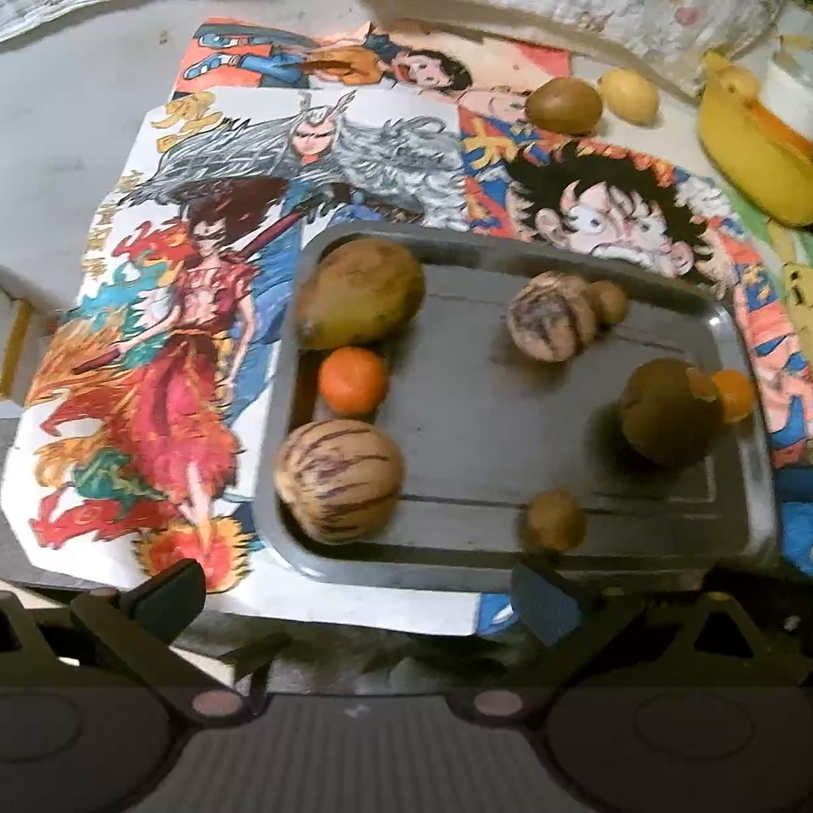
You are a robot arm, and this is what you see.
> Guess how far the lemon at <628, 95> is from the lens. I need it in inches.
12 in
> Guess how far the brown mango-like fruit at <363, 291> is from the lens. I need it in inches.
8 in
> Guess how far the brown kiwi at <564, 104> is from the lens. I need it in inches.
11 in
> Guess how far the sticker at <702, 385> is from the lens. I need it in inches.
8 in
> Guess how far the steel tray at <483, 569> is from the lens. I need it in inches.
8 in
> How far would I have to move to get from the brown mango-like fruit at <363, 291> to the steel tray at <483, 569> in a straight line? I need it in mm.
139 mm
